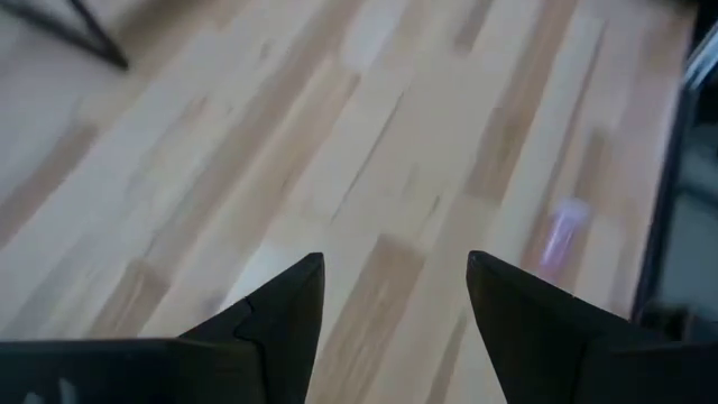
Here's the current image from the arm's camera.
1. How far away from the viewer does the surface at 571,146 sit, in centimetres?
37.1 cm
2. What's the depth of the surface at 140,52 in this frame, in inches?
14.1 in
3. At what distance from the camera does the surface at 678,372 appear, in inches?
1.7 in
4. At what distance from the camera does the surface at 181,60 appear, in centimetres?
35.9 cm
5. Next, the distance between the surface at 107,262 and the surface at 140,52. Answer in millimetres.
209 mm
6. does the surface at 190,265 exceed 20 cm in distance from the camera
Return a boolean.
true
